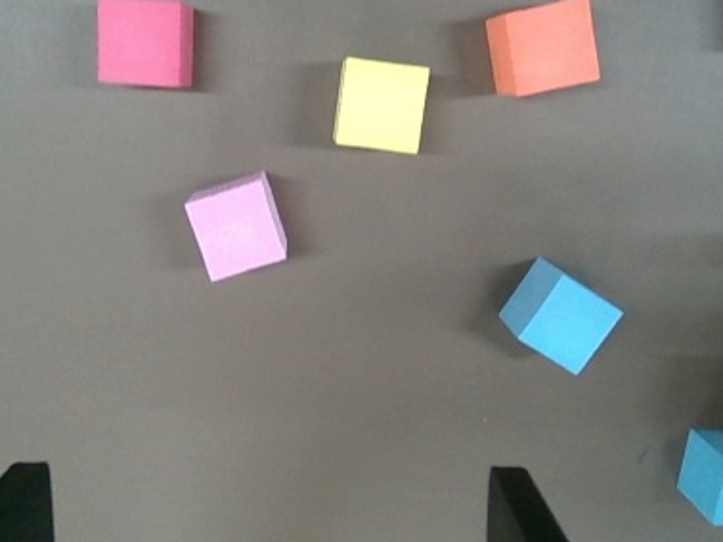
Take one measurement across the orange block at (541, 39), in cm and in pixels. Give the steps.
Physical size ≈ 5.7 cm
Edges: (535, 9), (552, 88)
Size in the image = √((552 - 535)² + (88 - 9)²) = 81 px
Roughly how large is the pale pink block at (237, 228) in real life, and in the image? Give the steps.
Physical size ≈ 6.8 cm
Edges: (223, 183), (250, 269)
Size in the image = √((250 - 223)² + (269 - 183)²) = 90 px
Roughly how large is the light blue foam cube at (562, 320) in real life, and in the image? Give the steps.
Physical size ≈ 7.9 cm
Edges: (516, 287), (599, 346)
Size in the image = √((599 - 516)² + (346 - 287)²) = 102 px
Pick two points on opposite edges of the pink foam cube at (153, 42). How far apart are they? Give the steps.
Physical size ≈ 6.6 cm
Edges: (98, 42), (192, 42)
Size in the image = 192 - 98 = 94 px
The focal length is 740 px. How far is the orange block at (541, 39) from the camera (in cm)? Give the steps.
Distance = focal length · physical size / size in the image = 740 · 5.7 / 81 = 52.1 cm
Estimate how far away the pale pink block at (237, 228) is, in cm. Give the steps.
Distance = focal length · physical size / size in the image = 740 · 6.8 / 90 = 55.9 cm
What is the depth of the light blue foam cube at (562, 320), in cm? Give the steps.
Distance = focal length · physical size / size in the image = 740 · 7.9 / 102 = 57.3 cm
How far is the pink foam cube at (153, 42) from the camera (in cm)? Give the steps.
Distance = focal length · physical size / size in the image = 740 · 6.6 / 94 = 52.0 cm
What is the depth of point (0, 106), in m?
0.59
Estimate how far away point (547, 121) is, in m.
0.61
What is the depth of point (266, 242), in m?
0.56
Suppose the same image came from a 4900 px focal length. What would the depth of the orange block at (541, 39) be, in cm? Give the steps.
Distance = focal length · physical size / size in the image = 4900 · 5.7 / 81 = 344.8 cm
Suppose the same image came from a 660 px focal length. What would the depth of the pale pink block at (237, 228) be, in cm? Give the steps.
Distance = focal length · physical size / size in the image = 660 · 6.8 / 90 = 49.9 cm
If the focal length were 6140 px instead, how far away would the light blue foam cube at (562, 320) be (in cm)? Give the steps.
Distance = focal length · physical size / size in the image = 6140 · 7.9 / 102 = 475.5 cm
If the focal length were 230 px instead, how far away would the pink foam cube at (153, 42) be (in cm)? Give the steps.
Distance = focal length · physical size / size in the image = 230 · 6.6 / 94 = 16.1 cm
